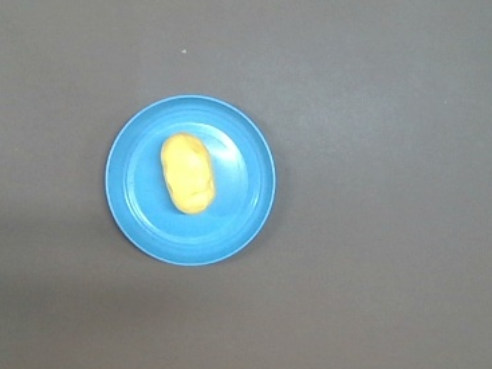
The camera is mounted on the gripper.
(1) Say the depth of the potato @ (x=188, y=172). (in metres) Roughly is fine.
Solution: 0.57 metres
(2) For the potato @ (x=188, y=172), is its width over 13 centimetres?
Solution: no
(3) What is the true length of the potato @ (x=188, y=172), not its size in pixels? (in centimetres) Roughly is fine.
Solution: 9 centimetres
